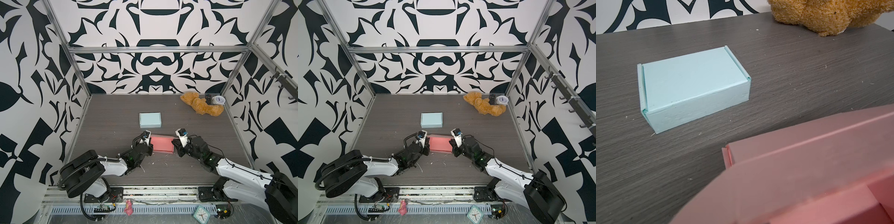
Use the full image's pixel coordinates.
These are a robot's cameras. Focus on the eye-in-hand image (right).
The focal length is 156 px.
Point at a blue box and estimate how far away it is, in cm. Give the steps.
Pixel: (690, 82)
Edges: (639, 100), (750, 77)
Apparent size = √((750 − 639)² + (100 − 77)²) = 113 px
Actual size ≈ 15.4 cm
Depth = focal length × actual size ÷ apparent size = 156 × 15.4 ÷ 113 = 21.3 cm
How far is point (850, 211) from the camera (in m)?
0.166
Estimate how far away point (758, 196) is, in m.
0.070
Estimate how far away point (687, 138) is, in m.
0.216
